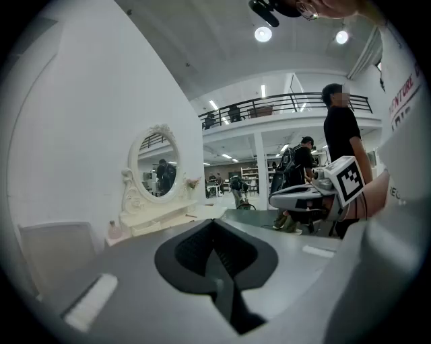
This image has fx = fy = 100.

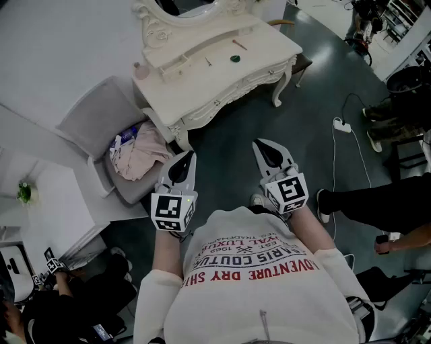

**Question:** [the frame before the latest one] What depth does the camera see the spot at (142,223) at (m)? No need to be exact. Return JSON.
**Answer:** {"answer_m": 0.50}

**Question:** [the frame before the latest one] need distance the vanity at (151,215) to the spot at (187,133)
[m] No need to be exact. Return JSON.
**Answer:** {"answer_m": 1.00}

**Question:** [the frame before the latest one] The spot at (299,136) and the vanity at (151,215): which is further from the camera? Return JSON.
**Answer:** {"answer": "spot at (299,136)"}

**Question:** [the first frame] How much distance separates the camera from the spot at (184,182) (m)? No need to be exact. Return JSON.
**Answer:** {"answer_m": 1.10}

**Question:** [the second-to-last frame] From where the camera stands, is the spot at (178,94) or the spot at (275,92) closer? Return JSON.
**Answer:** {"answer": "spot at (178,94)"}

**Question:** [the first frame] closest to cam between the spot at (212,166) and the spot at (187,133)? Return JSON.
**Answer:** {"answer": "spot at (187,133)"}

